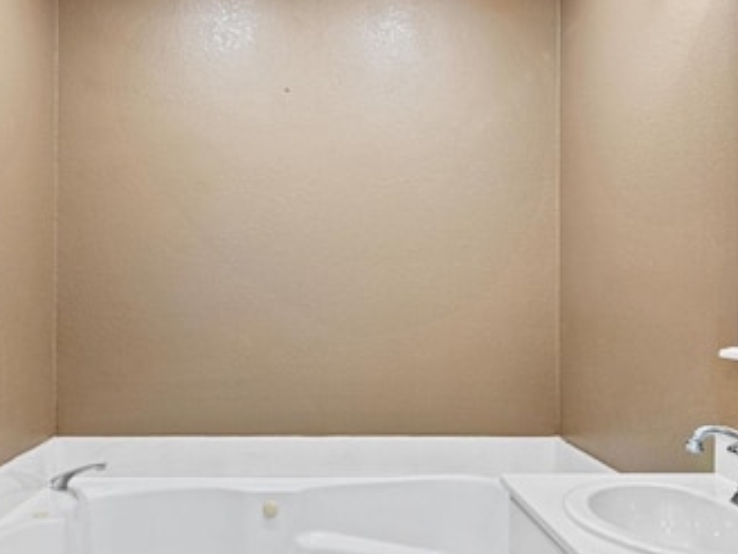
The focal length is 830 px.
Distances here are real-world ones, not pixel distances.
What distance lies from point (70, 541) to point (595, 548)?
1786 mm

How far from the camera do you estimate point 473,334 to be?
9.69 feet

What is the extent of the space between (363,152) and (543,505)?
1.69 m

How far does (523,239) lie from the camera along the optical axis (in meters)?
2.98

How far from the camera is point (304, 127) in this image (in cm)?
291

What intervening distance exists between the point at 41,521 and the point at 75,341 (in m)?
0.74

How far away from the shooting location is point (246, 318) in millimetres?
2887

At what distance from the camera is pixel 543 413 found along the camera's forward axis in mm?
2972

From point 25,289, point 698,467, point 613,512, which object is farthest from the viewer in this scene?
point 25,289

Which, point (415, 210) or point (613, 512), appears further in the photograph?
point (415, 210)

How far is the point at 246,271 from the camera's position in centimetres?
289

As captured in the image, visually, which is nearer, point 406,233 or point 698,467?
point 698,467

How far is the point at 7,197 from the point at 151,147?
60 centimetres

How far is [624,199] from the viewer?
7.81 feet

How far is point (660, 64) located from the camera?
215 cm

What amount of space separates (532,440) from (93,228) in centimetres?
172

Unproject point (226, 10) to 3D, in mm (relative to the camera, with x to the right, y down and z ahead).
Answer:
(-503, -929, 2903)

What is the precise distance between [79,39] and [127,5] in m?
0.20

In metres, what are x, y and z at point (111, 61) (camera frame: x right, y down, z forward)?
(-0.90, -0.75, 2.88)

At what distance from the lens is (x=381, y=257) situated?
293 centimetres

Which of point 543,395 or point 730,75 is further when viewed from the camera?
point 543,395

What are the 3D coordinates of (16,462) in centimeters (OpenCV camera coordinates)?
(-108, 57, 246)

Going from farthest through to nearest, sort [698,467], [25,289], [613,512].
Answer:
[25,289], [698,467], [613,512]
